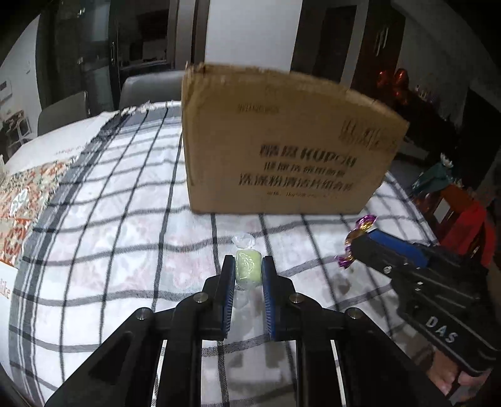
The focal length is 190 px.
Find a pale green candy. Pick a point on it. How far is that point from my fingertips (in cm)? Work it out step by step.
Where the fingertips would meet: at (247, 262), depth ≈ 13.1 cm
Pale green candy: at (247, 271), depth ≈ 12.8 cm
Forward = object depth - fingertip depth = 12.8 - 13.1 = -0.3 cm
Right of the fingertips ≈ 0.0 cm
Down from the fingertips ≈ 0.6 cm
Straight-line distance = √(forward² + right² + down²) = √((-0.3)² + 0.0² + 0.6²) = 0.7 cm
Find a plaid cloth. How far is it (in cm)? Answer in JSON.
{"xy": [117, 242], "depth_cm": 18.2}
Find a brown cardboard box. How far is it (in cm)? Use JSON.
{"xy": [272, 141], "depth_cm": 15.6}
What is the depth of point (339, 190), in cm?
20.7
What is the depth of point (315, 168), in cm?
18.1
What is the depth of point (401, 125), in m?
0.139
